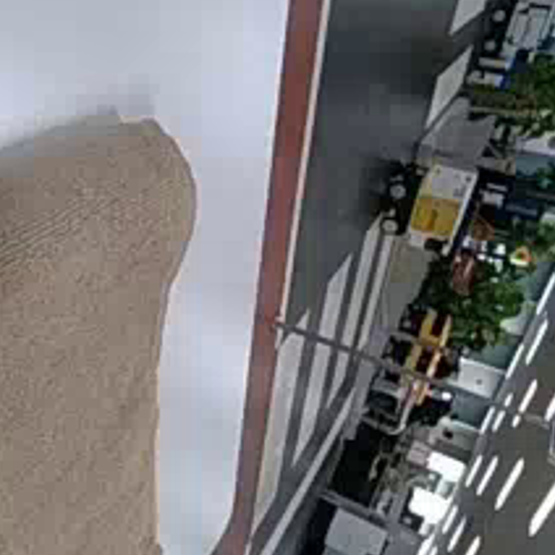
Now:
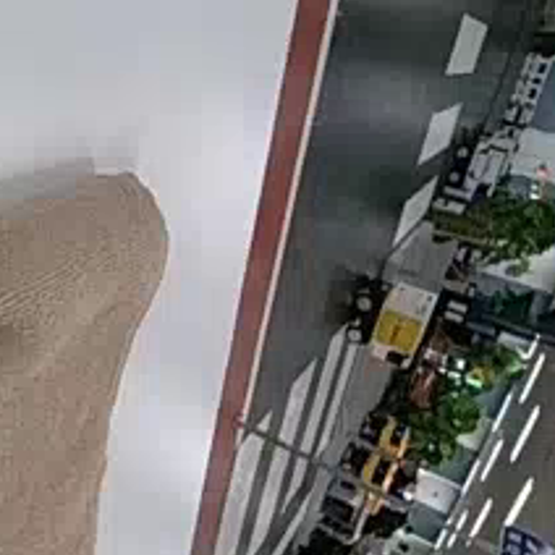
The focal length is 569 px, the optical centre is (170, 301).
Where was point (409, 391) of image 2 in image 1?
[448, 281]
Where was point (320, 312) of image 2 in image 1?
[352, 207]
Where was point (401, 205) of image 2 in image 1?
[433, 82]
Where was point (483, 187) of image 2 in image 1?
[523, 53]
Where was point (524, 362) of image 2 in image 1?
out of view
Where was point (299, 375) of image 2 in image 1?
[335, 271]
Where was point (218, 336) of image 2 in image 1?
[252, 170]
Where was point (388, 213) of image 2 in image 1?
[419, 93]
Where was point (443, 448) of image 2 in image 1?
[486, 335]
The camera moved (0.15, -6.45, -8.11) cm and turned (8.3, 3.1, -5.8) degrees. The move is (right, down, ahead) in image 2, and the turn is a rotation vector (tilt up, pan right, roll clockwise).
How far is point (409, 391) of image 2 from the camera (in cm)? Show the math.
Same point in image 1: (448, 281)
Lens distortion: small
Without the rotation = (448, 281) rotated by (-8.3, -3.1, 5.8) degrees = (410, 389)
Shift in y = 389 − 391 = -2 px, too small to triangulate
Depth ≈ 1111.4 cm
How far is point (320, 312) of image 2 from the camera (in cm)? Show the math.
Same point in image 1: (352, 207)
Lens distortion: small
Without the rotation = (352, 207) rotated by (-8.3, -3.1, 5.8) degrees = (321, 308)
Shift in y = 308 − 312 = -4 px, too small to triangulate
Depth ≈ 469.7 cm
